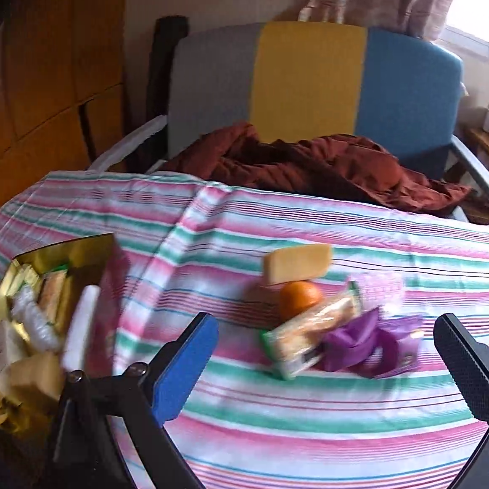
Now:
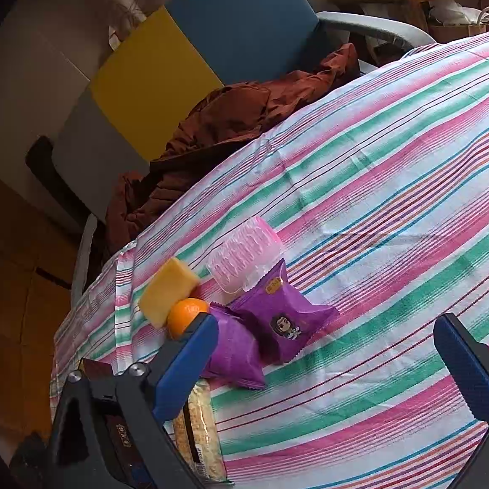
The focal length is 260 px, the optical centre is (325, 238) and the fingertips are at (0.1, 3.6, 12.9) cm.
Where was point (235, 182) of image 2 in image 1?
[367, 229]
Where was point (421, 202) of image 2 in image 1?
[483, 328]
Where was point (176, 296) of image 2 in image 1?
[307, 275]
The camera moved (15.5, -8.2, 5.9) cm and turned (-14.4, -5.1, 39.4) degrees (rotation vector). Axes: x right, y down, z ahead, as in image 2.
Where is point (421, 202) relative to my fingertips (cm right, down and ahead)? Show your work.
Match in image 1: (483, 328)
Lens distortion: too large to triangulate
Depth by eye ≈ 20.1 cm
Right of the camera ≈ 7.9 cm
Down from the camera ≈ -2.9 cm
From the fingertips = (right, down, depth) − fingertips = (7.9, -2.9, 20.1) − (0.1, 3.6, 12.9) = (7.8, -6.5, 7.2) cm
Would closing now pinch that exact spot? no
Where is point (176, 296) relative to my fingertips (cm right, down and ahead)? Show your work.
Match in image 1: (307, 275)
Lens distortion: too large to triangulate
Depth by eye ≈ 20.8 cm
Right of the camera ≈ -13.8 cm
Down from the camera ≈ 5.3 cm
From the fingertips = (right, down, depth) − fingertips = (-13.8, 5.3, 20.8) − (0.1, 3.6, 12.9) = (-13.9, 1.7, 7.9) cm
Would closing now pinch that exact spot? no
